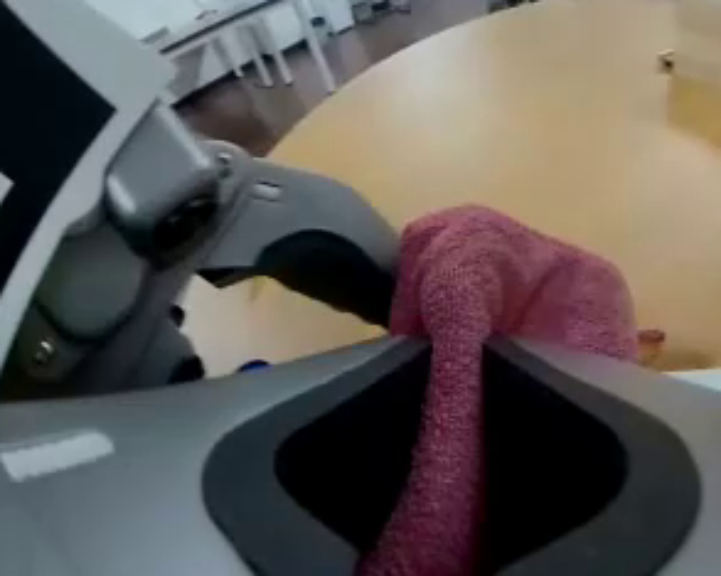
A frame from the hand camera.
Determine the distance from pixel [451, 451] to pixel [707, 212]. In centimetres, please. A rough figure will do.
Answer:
approximately 20 cm
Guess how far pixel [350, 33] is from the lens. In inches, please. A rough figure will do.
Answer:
approximately 132 in
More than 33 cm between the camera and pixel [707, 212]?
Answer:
no
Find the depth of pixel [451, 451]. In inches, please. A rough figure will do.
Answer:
approximately 4 in
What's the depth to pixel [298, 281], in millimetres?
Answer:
approximately 139 mm
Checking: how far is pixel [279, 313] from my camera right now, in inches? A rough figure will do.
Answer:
approximately 10 in
